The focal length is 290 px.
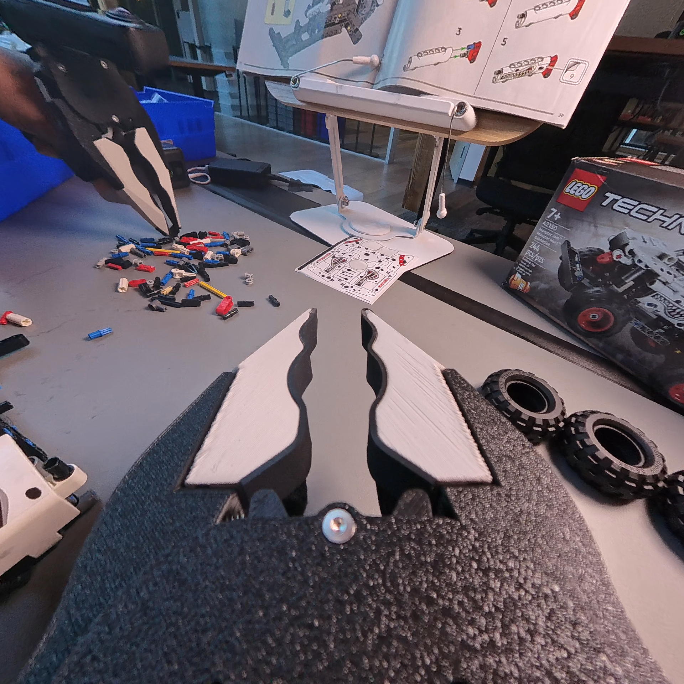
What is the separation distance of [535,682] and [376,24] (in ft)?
1.450

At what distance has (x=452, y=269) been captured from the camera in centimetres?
38.6

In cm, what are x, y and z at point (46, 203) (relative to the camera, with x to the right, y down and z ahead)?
(-42.4, -19.8, 41.2)

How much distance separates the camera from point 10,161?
37.4cm

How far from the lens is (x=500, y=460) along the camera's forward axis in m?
0.067

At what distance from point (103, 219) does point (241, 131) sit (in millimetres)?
5107

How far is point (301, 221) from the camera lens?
1.469 feet

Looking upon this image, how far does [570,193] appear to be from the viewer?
10.86 inches

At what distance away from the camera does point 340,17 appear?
11.85 inches

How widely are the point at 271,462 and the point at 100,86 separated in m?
0.391

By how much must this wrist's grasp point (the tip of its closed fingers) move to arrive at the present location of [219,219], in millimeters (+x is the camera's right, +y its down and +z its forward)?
(-183, -169, 279)

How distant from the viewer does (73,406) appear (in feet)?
0.637

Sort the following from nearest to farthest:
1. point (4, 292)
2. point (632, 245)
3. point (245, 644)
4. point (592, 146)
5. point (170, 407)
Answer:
1. point (245, 644)
2. point (170, 407)
3. point (632, 245)
4. point (4, 292)
5. point (592, 146)

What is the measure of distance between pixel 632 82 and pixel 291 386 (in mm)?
1636

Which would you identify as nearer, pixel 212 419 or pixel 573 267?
pixel 212 419

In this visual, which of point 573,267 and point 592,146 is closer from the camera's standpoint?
point 573,267

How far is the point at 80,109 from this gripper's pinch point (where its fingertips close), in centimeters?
31.4

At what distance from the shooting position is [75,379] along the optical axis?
0.209m

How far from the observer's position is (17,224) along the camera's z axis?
0.362 metres

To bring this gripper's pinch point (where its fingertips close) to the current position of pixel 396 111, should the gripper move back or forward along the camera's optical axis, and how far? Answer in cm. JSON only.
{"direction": "forward", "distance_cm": 14.2}

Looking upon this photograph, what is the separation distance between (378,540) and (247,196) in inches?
22.43

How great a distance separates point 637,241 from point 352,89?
0.301 meters

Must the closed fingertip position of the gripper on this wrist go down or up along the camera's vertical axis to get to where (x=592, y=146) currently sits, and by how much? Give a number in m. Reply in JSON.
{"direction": "up", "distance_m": 0.999}

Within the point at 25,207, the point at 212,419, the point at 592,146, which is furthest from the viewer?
the point at 592,146

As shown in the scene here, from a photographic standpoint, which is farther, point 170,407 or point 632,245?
point 632,245

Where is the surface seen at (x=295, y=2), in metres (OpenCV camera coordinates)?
(-0.052, -0.377, 0.319)

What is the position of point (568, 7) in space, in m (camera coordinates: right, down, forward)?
(0.181, -0.268, 0.230)
